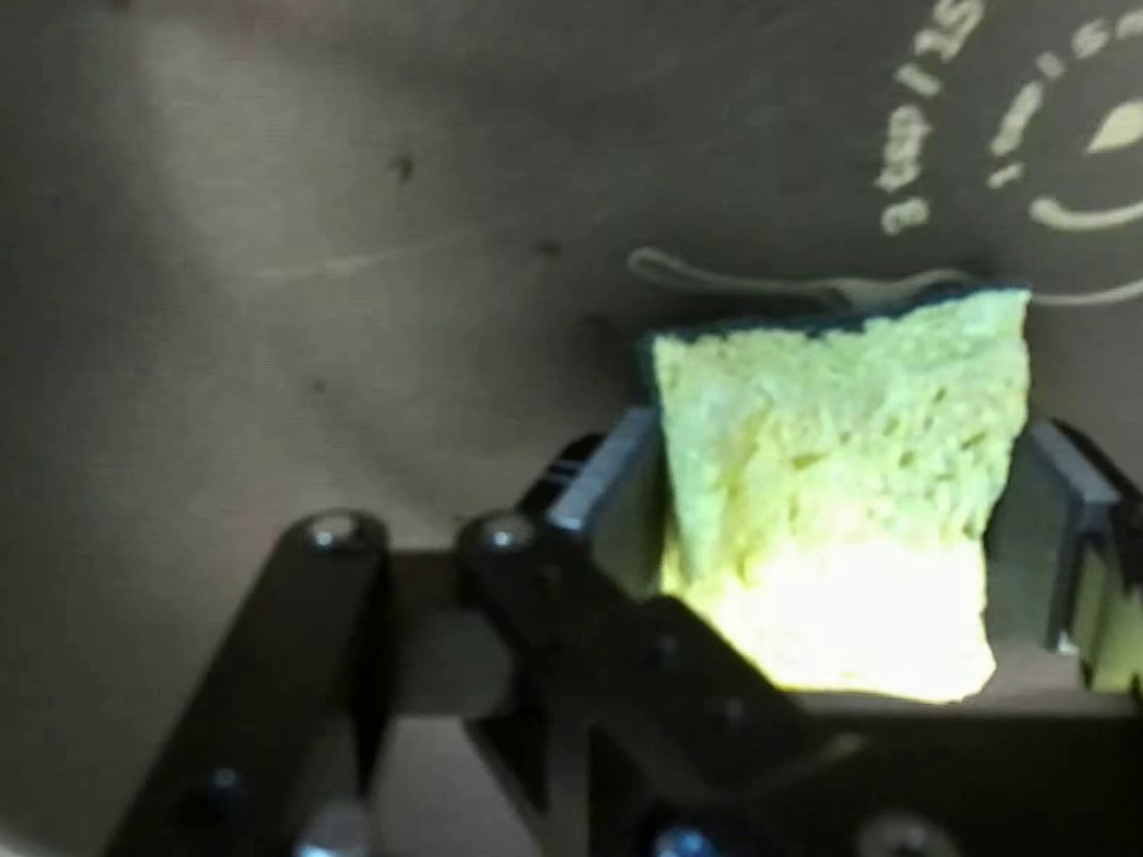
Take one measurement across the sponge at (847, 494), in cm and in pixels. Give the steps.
Real size: about 4.5 cm
Edges: (673, 494), (999, 494)
Size in pixels = 999 - 673 = 326 px
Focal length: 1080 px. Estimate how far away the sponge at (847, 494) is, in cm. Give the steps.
Distance = focal length * real size / size in pixels = 1080 * 4.5 / 326 = 14.9 cm
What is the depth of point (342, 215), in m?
0.140
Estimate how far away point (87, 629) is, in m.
0.167
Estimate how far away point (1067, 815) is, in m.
0.081
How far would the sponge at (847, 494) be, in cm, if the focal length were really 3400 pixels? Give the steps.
Distance = focal length * real size / size in pixels = 3400 * 4.5 / 326 = 46.9 cm
